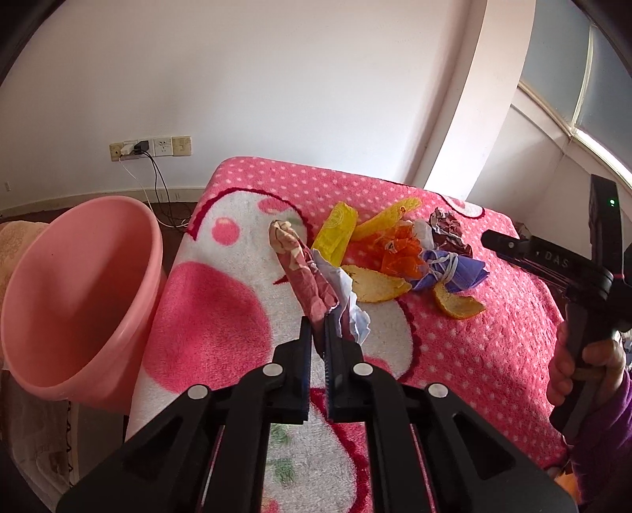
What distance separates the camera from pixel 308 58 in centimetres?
61.3

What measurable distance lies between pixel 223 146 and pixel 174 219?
371 mm

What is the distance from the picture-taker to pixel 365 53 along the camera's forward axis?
0.605 metres

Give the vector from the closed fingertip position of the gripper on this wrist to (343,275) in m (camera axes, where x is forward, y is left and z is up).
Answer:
(0.002, -0.015, 0.026)

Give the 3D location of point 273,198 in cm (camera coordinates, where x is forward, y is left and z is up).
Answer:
(26.5, 4.9, 6.9)

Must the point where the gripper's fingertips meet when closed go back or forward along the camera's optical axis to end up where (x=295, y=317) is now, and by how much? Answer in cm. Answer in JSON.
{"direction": "forward", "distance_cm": 4.9}

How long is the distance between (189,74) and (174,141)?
0.283m

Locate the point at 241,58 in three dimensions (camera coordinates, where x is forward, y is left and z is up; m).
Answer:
(0.582, 0.254, 0.683)

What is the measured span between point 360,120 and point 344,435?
953 mm

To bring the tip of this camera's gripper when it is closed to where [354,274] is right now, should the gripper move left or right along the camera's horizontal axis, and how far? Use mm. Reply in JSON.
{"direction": "right", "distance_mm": 32}

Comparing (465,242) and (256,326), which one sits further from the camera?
(465,242)

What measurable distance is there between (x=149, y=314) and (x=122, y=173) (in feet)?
3.599

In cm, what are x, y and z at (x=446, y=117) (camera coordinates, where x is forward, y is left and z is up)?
(72.8, -50.5, 55.8)

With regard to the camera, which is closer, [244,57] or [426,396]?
[426,396]

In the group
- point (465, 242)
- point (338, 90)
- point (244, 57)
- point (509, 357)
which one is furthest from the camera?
point (338, 90)

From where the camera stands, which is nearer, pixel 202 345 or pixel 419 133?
pixel 202 345

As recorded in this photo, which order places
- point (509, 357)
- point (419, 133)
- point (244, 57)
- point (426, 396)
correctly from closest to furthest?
point (426, 396) → point (509, 357) → point (244, 57) → point (419, 133)

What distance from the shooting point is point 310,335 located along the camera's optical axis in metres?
0.103

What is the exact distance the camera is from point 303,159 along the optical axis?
0.921m

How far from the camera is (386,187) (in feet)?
1.058

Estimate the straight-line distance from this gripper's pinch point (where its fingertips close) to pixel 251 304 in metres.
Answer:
0.069

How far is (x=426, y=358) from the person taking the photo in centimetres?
17.1

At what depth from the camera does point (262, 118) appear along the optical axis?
771mm

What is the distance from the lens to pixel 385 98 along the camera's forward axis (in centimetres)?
73.9

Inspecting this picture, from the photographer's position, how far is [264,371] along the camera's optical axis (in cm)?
7.7

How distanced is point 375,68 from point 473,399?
947mm

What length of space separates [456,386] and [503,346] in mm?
88
